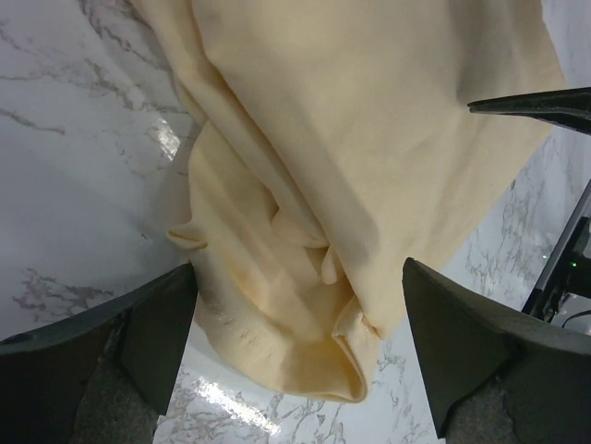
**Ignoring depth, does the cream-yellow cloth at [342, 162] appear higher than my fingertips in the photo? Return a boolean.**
true

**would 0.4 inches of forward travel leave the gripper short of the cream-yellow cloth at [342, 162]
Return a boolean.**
true

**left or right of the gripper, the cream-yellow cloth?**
right

